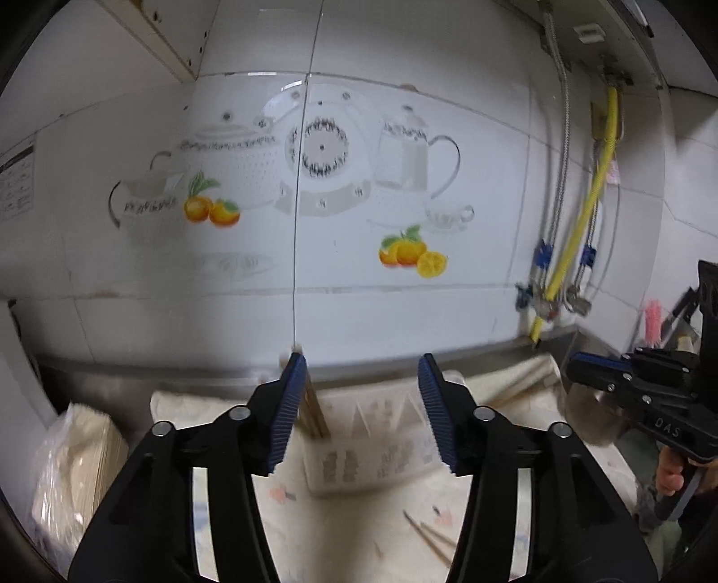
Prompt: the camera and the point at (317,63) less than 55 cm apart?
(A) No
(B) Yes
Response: (B) Yes

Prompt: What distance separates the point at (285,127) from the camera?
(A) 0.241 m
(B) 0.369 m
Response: (A) 0.241 m

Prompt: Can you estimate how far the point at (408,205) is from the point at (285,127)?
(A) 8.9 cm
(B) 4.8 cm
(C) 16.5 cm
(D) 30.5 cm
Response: (C) 16.5 cm

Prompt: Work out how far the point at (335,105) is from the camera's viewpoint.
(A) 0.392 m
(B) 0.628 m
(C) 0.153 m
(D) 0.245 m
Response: (D) 0.245 m

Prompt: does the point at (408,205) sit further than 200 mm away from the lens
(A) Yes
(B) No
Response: (A) Yes

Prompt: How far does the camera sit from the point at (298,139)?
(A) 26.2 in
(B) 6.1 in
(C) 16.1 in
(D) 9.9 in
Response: (D) 9.9 in

